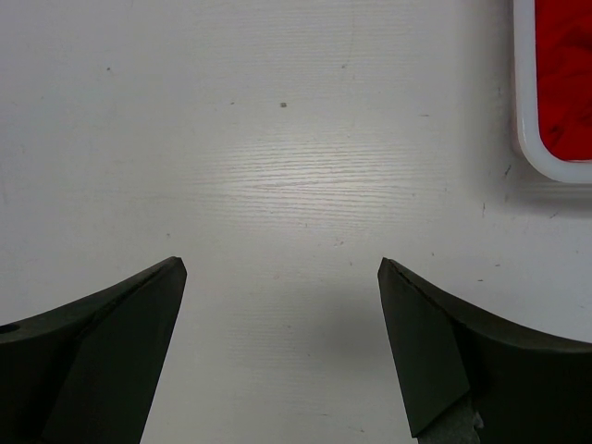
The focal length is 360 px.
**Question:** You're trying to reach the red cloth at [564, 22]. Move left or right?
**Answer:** Right

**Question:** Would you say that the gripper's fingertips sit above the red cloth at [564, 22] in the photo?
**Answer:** No

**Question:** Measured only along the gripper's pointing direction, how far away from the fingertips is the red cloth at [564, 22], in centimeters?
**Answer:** Approx. 24.0 centimeters

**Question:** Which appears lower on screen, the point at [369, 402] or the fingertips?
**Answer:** The point at [369, 402]

